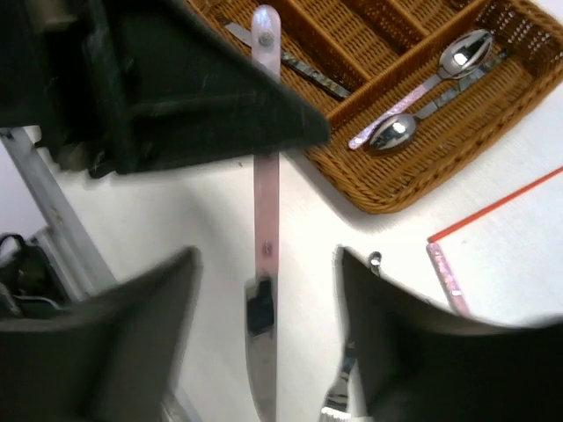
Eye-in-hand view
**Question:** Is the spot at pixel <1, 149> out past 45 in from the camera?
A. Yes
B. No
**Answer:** B

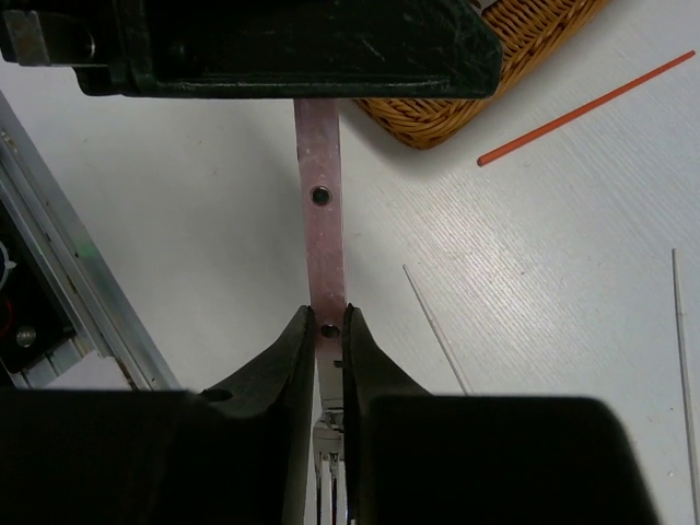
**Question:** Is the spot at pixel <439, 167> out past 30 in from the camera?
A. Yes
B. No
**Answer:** B

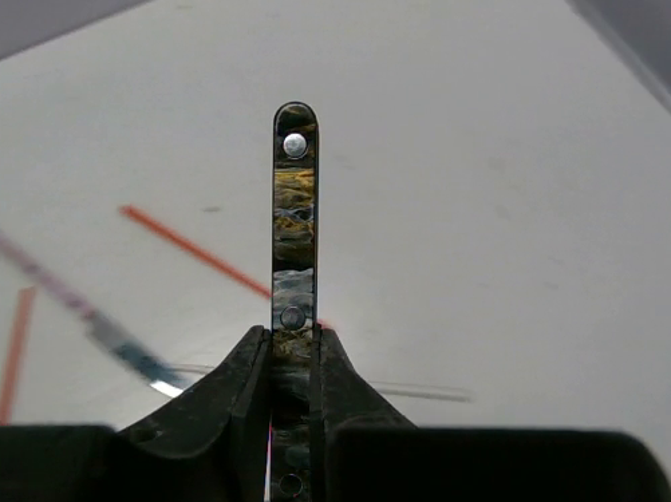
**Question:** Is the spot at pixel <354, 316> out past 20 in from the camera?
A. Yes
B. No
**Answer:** B

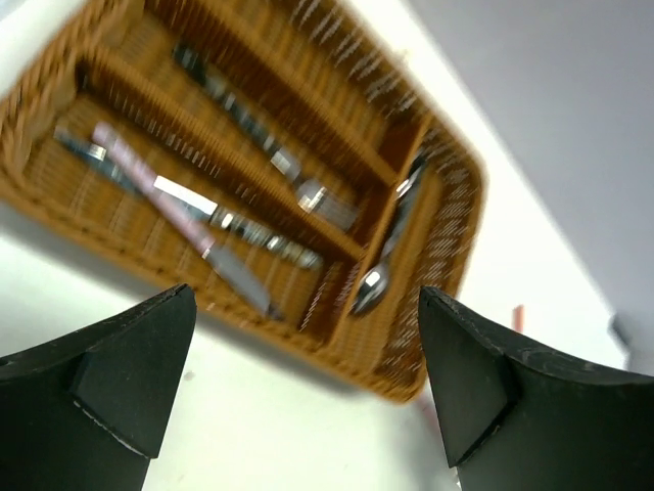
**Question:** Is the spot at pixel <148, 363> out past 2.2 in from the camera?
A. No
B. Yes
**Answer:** B

